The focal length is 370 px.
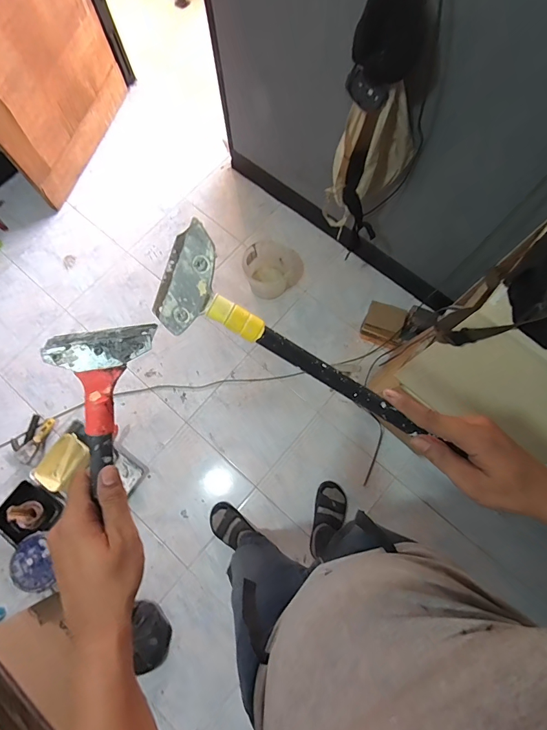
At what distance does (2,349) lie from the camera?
1845mm

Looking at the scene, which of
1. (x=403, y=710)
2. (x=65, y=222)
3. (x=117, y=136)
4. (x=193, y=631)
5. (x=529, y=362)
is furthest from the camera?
(x=117, y=136)

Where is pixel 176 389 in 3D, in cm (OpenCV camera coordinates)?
(-44.2, 11.5, 170.7)

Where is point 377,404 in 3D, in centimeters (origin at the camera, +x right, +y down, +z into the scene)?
(10.3, 3.9, 36.9)

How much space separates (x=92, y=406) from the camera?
1.131 feet

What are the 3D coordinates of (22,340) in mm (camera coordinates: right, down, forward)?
(-1257, -124, 1872)

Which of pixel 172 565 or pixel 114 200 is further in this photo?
pixel 114 200

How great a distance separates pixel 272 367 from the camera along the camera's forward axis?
168.0 centimetres

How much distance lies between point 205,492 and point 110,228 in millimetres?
1459

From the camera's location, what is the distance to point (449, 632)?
30.9 centimetres

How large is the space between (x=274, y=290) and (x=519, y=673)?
167.3 centimetres

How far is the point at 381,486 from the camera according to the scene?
154.9cm

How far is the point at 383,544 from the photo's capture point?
1.873 ft

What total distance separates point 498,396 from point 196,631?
1397 millimetres

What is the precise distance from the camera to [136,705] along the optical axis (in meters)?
0.309

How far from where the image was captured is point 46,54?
5.491 feet

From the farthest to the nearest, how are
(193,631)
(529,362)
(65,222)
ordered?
(65,222), (193,631), (529,362)

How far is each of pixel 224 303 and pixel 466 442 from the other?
0.260m

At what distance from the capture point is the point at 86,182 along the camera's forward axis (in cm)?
208.6

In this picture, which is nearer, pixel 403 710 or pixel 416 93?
pixel 403 710

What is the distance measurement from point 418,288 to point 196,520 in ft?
4.608

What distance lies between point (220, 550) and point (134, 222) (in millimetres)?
1706
